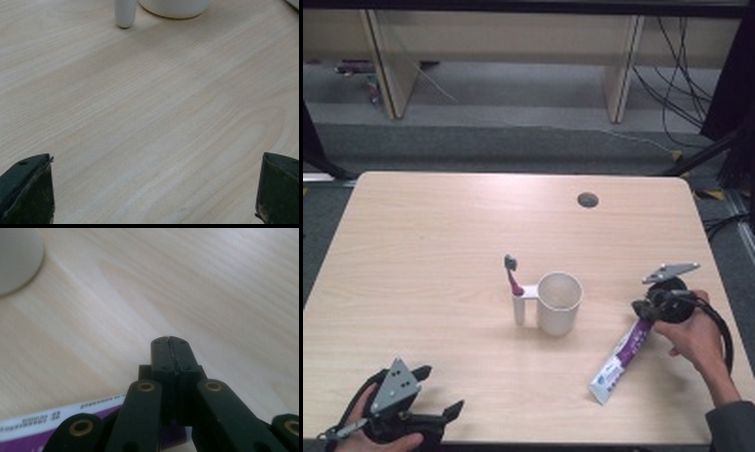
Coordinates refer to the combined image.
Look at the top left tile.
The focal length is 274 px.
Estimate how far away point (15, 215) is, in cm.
6.9
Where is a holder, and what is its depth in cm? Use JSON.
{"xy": [123, 13], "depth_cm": 22.3}
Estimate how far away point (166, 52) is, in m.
0.22
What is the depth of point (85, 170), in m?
0.15
